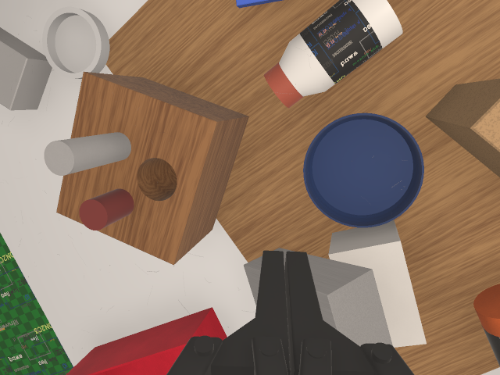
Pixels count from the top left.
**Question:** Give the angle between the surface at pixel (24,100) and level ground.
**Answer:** 90°

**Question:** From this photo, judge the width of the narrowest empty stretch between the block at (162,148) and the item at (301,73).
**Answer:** 1.3 inches

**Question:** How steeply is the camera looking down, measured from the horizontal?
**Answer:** 71°

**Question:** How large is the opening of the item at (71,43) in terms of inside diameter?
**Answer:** 1.9 inches

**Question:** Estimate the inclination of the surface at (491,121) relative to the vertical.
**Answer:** 90°

